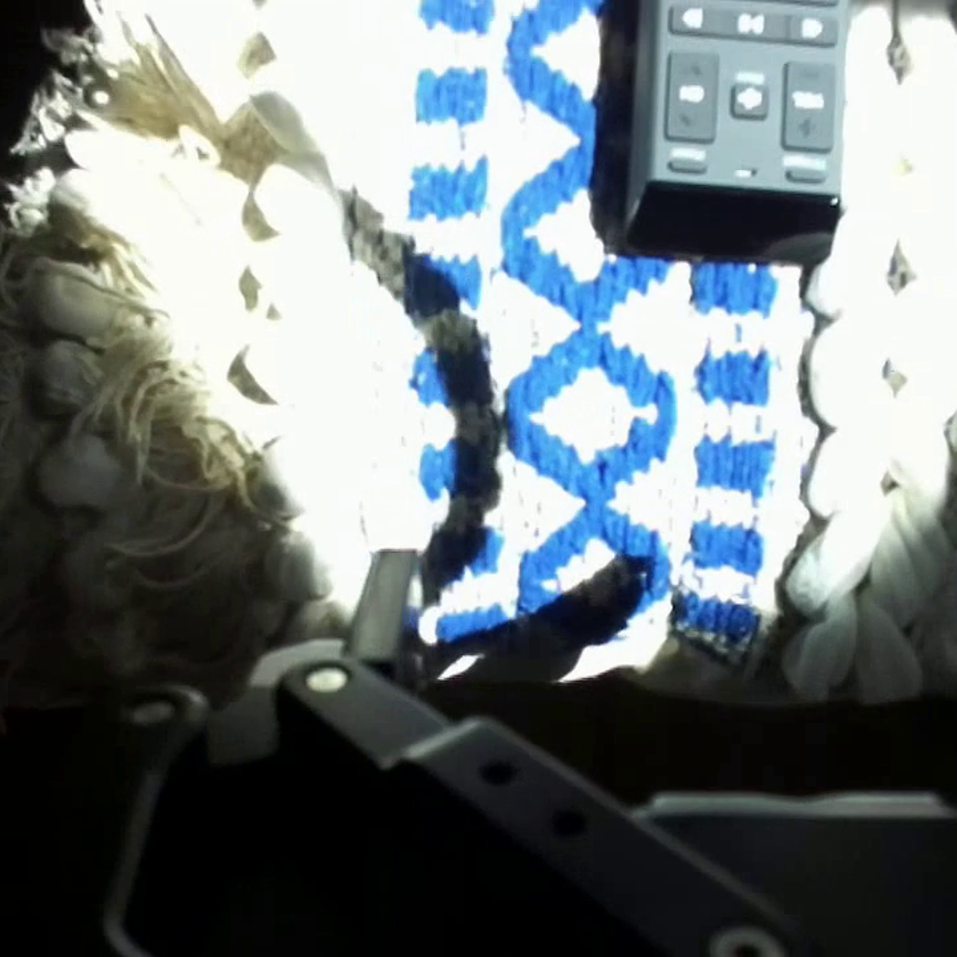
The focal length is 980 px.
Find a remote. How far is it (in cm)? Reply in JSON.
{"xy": [737, 57], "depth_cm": 20.8}
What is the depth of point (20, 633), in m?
0.219
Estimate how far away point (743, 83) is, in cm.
20.7
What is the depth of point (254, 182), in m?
0.215
